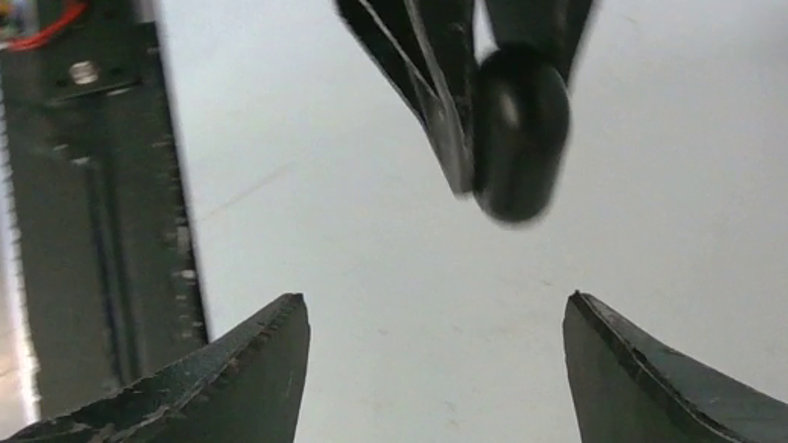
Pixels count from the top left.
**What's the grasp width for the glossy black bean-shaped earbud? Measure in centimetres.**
2.8

